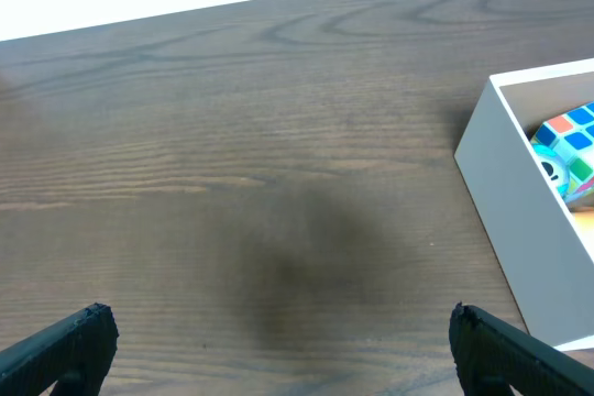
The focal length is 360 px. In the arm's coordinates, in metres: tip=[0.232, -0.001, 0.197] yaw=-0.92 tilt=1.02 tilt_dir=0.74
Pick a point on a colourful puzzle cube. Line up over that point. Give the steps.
Colourful puzzle cube: at (585, 133)
Where the gripper would land: (311, 388)
Gap right in the image ≈ 0.227 m
Gap up in the image ≈ 0.174 m
Image right, in the arm's axes = (cos(yaw), sin(yaw)) = (cos(-0.92), sin(-0.92)) = (0.606, -0.796)
Image up, in the arm's axes = (-sin(yaw), cos(yaw)) = (0.796, 0.606)
Move = gap right * image right + gap up * image up = 0.227 * (0.606, -0.796) + 0.174 * (0.796, 0.606) = (0.276, -0.075) m
Goal = tip + move = (0.232, -0.001) + (0.276, -0.075) = (0.508, -0.076) m
Length of the move = sqrt(0.276^2 + (-0.075)^2) = 0.286 m
Lined up already (within 0.02 m)? 0.286 >= 0.02, so no
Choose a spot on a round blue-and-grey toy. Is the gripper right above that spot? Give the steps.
Round blue-and-grey toy: at (553, 163)
Where the gripper would land: (311, 388)
Gap right in the image ≈ 0.194 m
Gap up in the image ≈ 0.148 m
Image right, in the arm's axes = (cos(yaw), sin(yaw)) = (cos(-0.92), sin(-0.92)) = (0.606, -0.796)
Image up, in the arm's axes = (-sin(yaw), cos(yaw)) = (0.796, 0.606)
Move = gap right * image right + gap up * image up = 0.194 * (0.606, -0.796) + 0.148 * (0.796, 0.606) = (0.235, -0.065) m
Goal = tip + move = (0.232, -0.001) + (0.235, -0.065) = (0.467, -0.066) m
Length of the move = sqrt(0.235^2 + (-0.065)^2) = 0.244 m
Lined up (within 0.02 m)? 0.244 >= 0.02, so no
